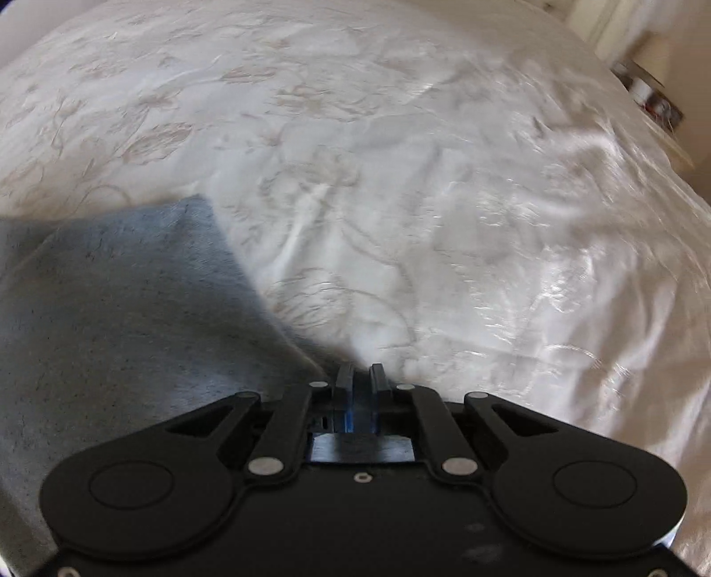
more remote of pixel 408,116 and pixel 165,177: pixel 408,116
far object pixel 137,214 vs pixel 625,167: pixel 625,167
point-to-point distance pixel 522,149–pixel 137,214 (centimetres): 33
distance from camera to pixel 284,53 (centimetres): 31
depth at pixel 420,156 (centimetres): 24
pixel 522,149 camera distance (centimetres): 28
